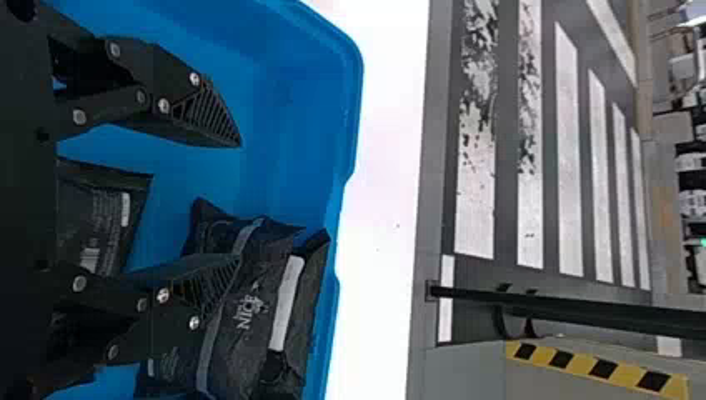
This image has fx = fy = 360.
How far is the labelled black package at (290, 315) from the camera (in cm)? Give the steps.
Physical size ~ 2.7 cm
Opposite edges: (277, 312), (313, 320)
Apparent size = sqrt((313 - 277)**2 + (320 - 312)**2) = 37 px
Distance = focal length * physical size / apparent size = 360 * 2.7 / 37 = 26.3 cm
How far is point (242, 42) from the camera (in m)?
0.302
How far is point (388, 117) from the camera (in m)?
0.452
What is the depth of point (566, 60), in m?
3.431
